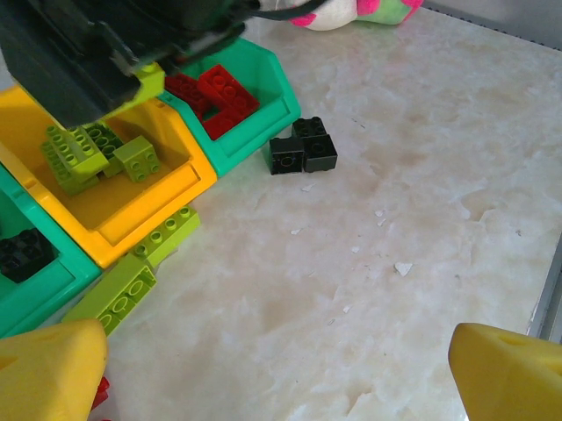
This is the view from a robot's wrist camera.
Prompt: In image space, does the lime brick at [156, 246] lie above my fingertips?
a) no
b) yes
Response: b)

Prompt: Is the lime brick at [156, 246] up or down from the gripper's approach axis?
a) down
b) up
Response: a)

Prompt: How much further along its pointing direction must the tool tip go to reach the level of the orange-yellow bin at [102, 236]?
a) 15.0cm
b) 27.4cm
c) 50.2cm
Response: a)

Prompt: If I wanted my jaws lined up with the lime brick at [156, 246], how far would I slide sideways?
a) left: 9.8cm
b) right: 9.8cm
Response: a)

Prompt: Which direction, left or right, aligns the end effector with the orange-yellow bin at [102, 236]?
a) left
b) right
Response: a)

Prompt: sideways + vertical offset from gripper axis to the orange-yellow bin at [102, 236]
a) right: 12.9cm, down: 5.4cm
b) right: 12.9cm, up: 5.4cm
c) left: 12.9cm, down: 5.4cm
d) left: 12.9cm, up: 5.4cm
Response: c)

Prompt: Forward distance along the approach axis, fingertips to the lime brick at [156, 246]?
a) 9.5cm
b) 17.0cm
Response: b)

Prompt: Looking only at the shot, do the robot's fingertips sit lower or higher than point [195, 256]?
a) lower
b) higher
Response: a)

